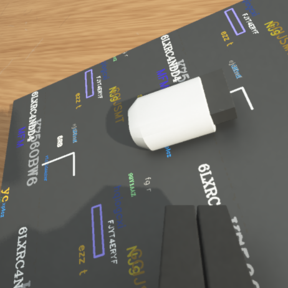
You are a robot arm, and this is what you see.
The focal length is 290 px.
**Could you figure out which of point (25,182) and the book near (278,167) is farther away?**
point (25,182)

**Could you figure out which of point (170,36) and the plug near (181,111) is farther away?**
point (170,36)

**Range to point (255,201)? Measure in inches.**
4.4

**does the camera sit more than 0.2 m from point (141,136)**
No

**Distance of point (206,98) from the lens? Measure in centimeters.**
12.8

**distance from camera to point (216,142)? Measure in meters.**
0.133

